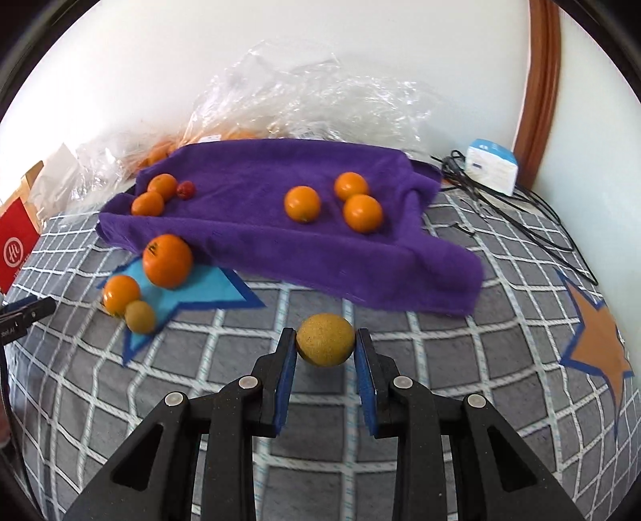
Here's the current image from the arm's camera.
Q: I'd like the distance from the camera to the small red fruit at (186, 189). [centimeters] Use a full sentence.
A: The distance from the camera to the small red fruit at (186, 189) is 23.8 centimeters.
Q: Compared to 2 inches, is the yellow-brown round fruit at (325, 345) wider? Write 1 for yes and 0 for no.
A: 0
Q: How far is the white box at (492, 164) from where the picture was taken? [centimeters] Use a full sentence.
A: The white box at (492, 164) sits 28.5 centimeters from the camera.
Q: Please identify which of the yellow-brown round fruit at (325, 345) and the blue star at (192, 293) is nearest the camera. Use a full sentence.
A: For the yellow-brown round fruit at (325, 345) versus the blue star at (192, 293), closer to the camera is the yellow-brown round fruit.
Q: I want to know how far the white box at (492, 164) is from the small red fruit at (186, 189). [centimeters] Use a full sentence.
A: The vector from the white box at (492, 164) to the small red fruit at (186, 189) has a length of 42.1 centimeters.
